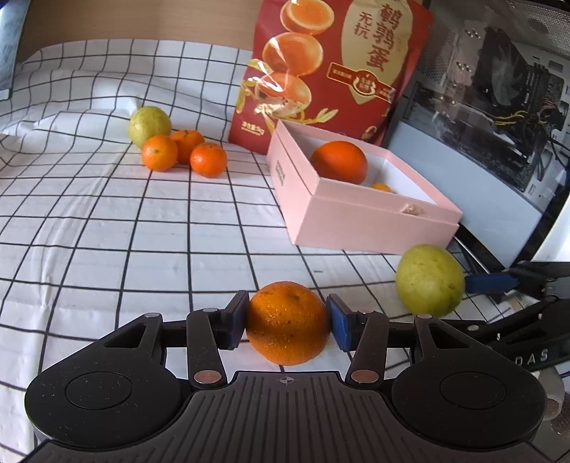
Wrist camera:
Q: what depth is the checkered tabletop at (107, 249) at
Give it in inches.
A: Around 6.6in.
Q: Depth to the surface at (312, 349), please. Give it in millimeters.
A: Around 120mm.
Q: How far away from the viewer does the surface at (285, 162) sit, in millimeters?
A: Around 281mm.
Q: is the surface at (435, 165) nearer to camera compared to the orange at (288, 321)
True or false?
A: False.
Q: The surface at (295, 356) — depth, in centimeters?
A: Around 11.8cm.
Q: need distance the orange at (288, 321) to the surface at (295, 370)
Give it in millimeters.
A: Around 43mm.
